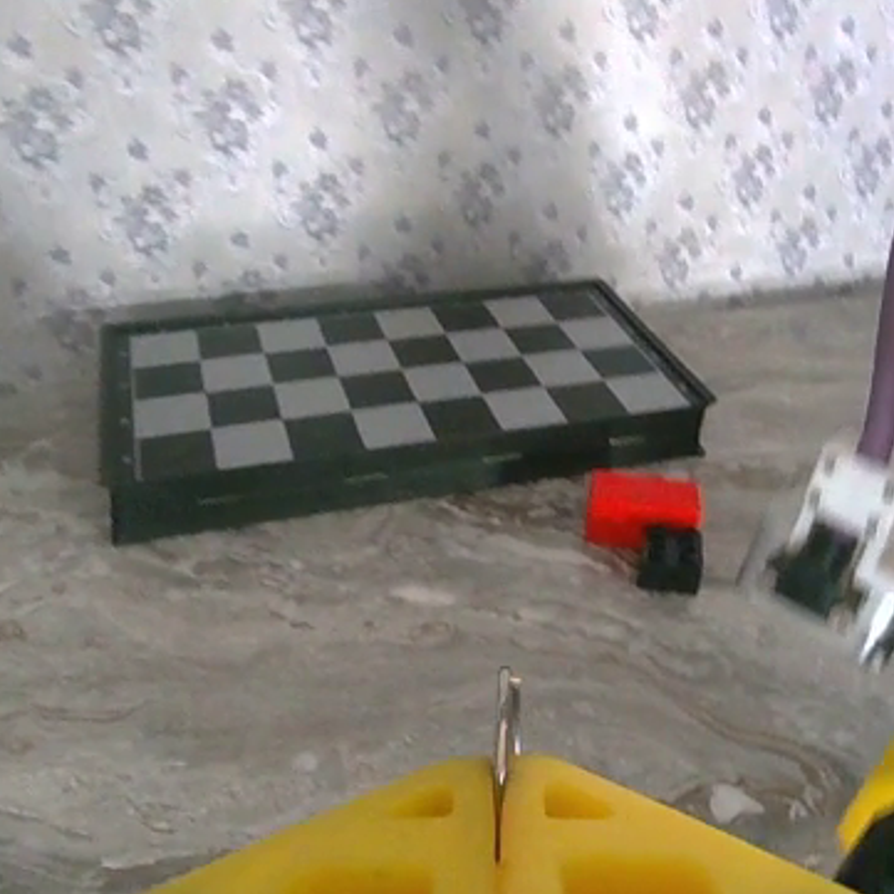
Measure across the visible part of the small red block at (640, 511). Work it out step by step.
Actual size ≈ 6.2 cm
Opposite edges: (587, 506), (702, 518)
Size in the image = √((702 - 587)² + (518 - 506)²) = 116 px
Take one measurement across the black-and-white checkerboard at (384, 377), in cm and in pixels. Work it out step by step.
Actual size ≈ 32.7 cm
Opposite edges: (131, 408), (648, 345)
Size in the image = √((648 - 131)² + (408 - 345)²) = 521 px
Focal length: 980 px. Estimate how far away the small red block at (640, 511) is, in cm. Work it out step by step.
Depth = focal length · actual size / size in the image = 980 · 6.2 / 116 = 52.4 cm
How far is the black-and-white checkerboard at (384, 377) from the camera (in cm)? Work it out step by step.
Depth = focal length · actual size / size in the image = 980 · 32.7 / 521 = 61.5 cm
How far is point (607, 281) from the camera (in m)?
0.783
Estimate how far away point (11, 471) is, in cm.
56.9
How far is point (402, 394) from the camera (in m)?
0.581
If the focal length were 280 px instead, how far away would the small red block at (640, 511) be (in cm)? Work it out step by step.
Depth = focal length · actual size / size in the image = 280 · 6.2 / 116 = 15.0 cm
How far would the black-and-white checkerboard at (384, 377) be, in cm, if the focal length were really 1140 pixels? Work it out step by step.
Depth = focal length · actual size / size in the image = 1140 · 32.7 / 521 = 71.6 cm
